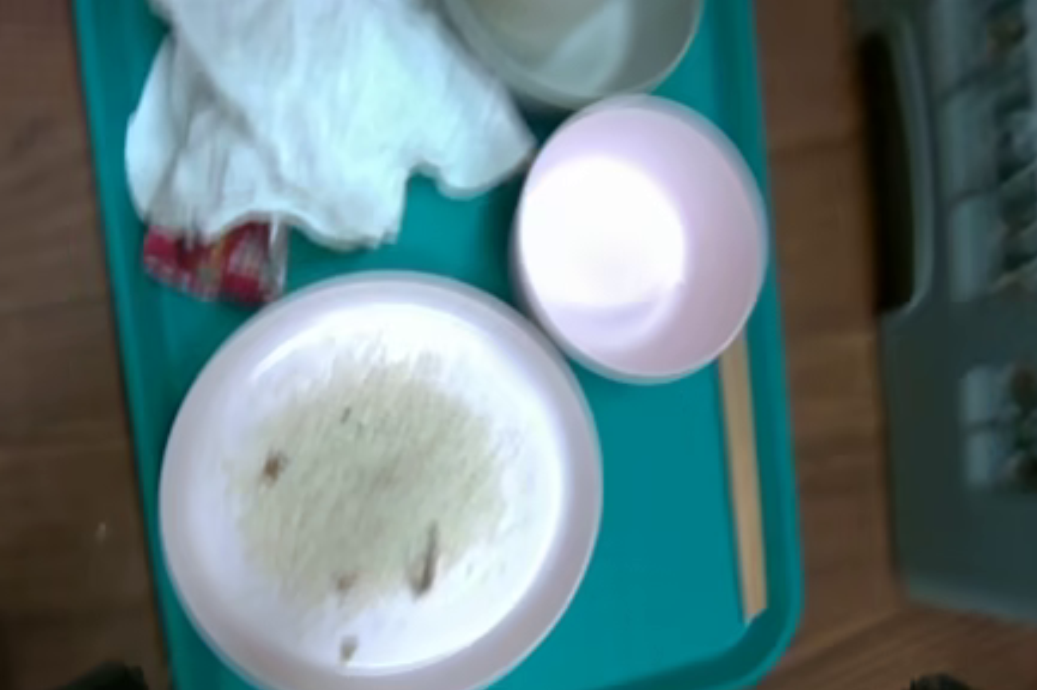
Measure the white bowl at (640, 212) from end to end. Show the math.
Actual span ≈ 12.3 cm
Opposite edges: (547, 146), (736, 335)
Apparent span = √((736 − 547)² + (335 − 146)²) = 267 px
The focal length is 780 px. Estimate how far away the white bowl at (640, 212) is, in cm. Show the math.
Depth = focal length × actual span ÷ apparent span = 780 × 12.3 ÷ 267 = 35.9 cm
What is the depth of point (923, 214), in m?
0.409
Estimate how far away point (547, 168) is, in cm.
33.4
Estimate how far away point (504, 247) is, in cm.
37.5
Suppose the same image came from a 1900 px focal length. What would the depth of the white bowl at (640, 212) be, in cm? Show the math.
Depth = focal length × actual span ÷ apparent span = 1900 × 12.3 ÷ 267 = 87.5 cm
